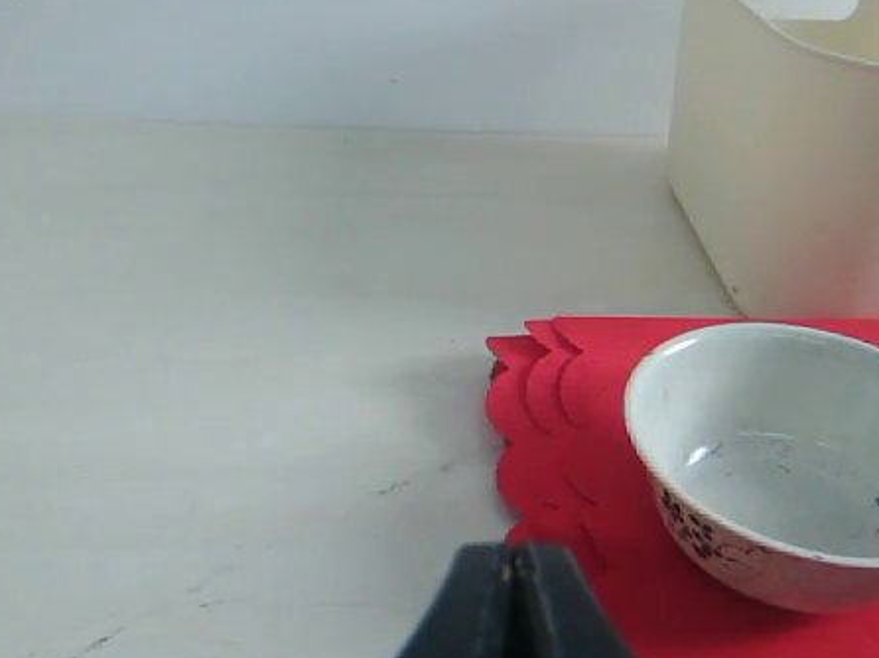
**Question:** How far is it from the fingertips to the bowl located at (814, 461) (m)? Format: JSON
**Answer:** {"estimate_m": 0.277}

